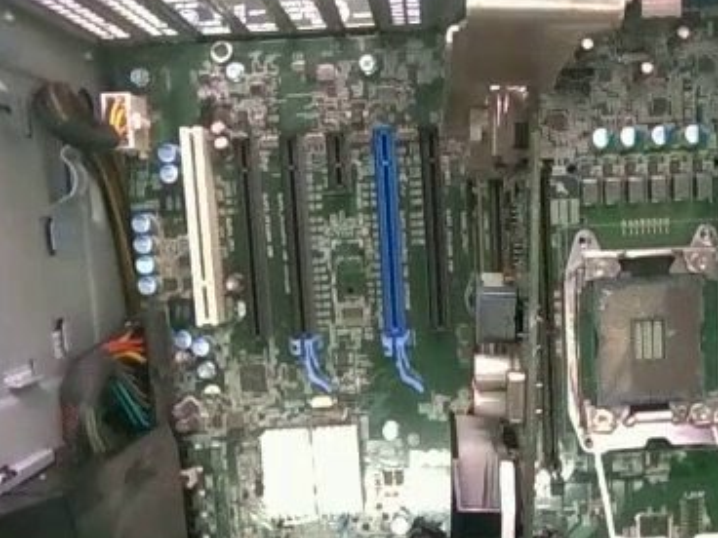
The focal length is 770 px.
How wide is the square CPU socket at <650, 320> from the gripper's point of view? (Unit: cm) 4.7 cm
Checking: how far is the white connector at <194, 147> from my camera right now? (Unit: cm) 32.8 cm
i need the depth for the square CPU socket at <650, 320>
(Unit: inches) 13.9 in
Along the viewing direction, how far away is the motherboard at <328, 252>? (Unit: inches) 13.6 in
